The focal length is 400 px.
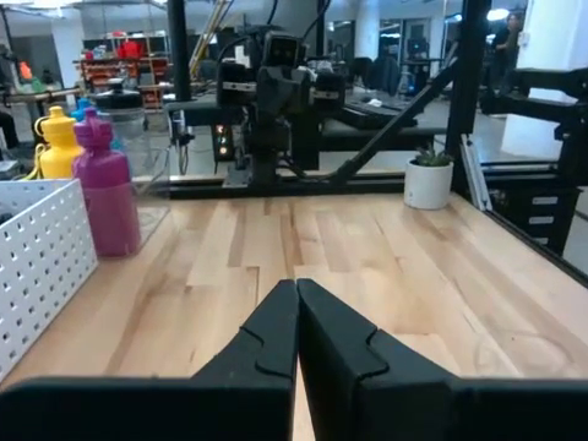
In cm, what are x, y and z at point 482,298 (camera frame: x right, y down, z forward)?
(20.0, 8.3, 44.1)

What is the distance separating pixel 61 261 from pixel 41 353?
105 mm

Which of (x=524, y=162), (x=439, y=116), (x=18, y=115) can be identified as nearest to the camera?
(x=524, y=162)

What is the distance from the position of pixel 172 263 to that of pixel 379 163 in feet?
1.817

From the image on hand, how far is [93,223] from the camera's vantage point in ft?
1.630

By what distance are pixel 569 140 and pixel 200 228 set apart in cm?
69.8

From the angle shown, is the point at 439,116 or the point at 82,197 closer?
the point at 82,197

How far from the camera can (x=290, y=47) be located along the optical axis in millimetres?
581

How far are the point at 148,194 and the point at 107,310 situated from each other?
10.44 inches

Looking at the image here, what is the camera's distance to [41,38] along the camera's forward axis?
4187 mm

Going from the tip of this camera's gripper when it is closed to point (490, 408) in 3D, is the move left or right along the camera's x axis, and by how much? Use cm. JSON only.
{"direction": "right", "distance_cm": 1.7}

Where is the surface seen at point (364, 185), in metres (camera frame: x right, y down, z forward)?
(0.132, -0.067, 0.777)

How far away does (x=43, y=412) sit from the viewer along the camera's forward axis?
33mm

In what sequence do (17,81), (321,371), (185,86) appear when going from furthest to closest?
(17,81), (185,86), (321,371)

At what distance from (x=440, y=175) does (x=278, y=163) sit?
289mm

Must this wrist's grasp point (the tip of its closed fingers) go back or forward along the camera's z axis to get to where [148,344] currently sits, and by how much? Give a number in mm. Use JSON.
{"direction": "forward", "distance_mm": 258}

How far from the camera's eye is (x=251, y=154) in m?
0.751

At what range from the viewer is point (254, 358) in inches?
2.47

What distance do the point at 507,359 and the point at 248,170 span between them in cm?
61.8

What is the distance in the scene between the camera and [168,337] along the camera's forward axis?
377 mm

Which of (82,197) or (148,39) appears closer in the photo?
(82,197)

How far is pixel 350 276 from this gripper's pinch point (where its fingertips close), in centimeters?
38.6

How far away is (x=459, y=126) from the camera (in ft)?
2.467

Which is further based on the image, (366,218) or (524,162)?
(524,162)

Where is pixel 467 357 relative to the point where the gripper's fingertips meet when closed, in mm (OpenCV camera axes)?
(148, 98, 244)

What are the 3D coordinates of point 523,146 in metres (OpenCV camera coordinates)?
(2.041, -0.663, 3.718)

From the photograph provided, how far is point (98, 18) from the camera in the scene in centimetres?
427.5
